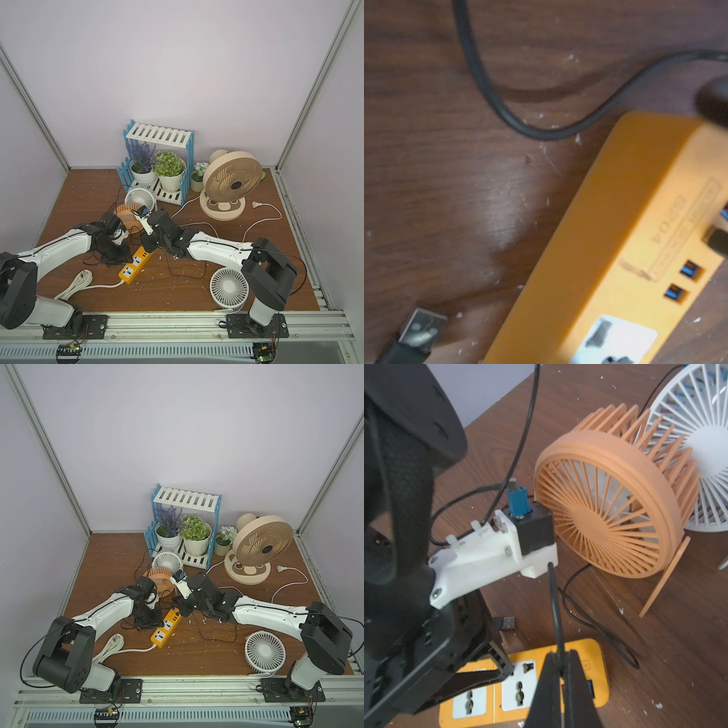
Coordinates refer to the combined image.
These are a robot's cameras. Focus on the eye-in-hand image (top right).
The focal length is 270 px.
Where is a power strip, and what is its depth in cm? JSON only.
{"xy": [614, 221], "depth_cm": 8.9}
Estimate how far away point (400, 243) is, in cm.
8.7
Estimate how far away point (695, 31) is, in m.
0.099
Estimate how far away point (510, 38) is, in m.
0.078
